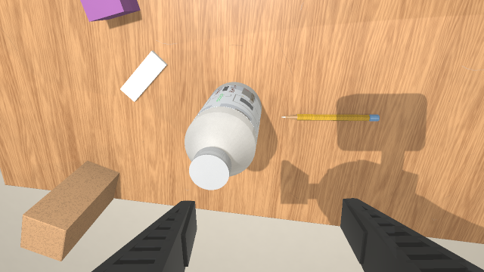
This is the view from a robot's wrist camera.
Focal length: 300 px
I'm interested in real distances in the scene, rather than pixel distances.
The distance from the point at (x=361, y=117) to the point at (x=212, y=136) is 0.187 m.
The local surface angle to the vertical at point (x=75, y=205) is 0 deg.
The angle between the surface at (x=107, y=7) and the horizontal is 0 deg.
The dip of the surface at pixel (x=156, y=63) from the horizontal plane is 1 deg.
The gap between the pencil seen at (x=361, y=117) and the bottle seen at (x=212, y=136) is 0.024 m.
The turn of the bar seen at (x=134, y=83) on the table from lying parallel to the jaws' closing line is 44 deg.
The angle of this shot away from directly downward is 25 deg.
